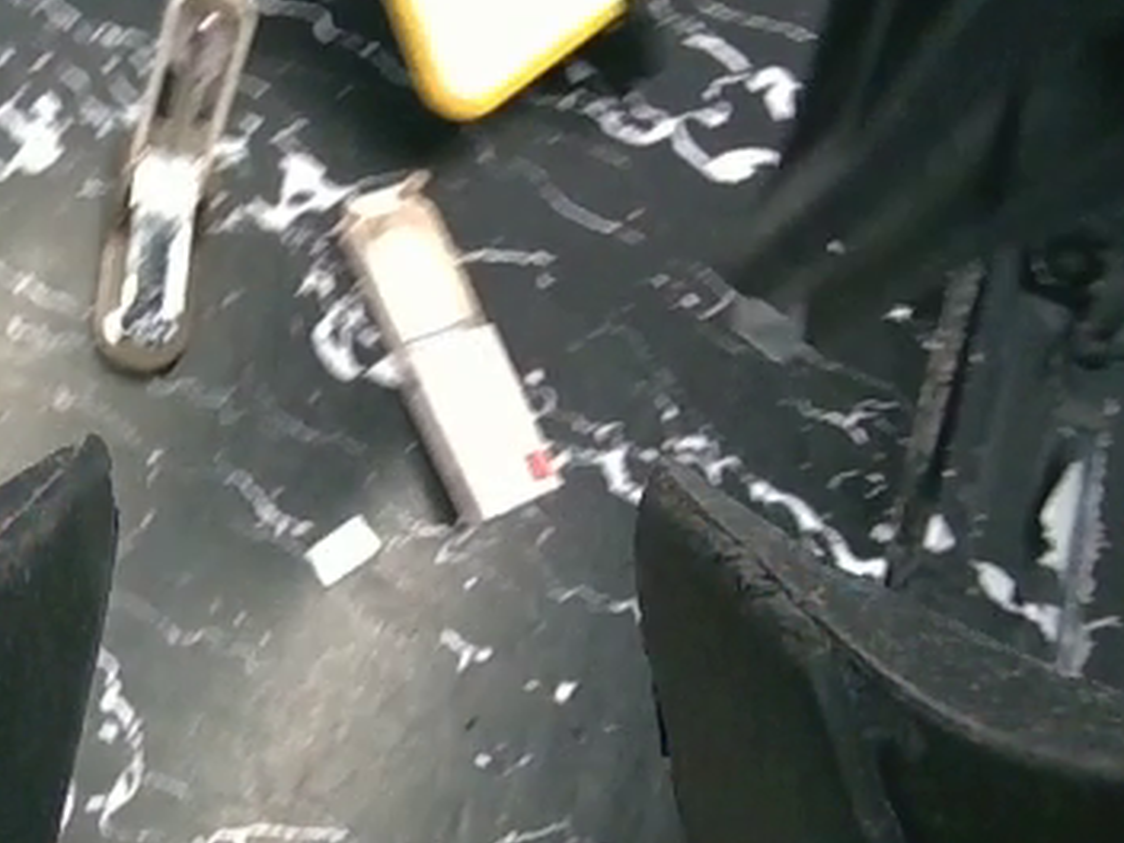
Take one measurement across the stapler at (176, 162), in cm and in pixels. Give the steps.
Real span ≈ 2.5 cm
Edge pixels: (125, 151), (213, 170)
Apparent span = √((213 - 125)² + (170 - 151)²) = 90 px
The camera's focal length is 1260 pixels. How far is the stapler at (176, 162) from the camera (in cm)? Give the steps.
Distance = focal length · real span / apparent span = 1260 · 2.5 / 90 = 35.0 cm
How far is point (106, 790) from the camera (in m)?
0.319
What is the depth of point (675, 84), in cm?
47.5
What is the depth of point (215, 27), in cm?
33.6
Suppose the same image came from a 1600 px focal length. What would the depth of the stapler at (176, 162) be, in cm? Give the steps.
Distance = focal length · real span / apparent span = 1600 · 2.5 / 90 = 44.4 cm
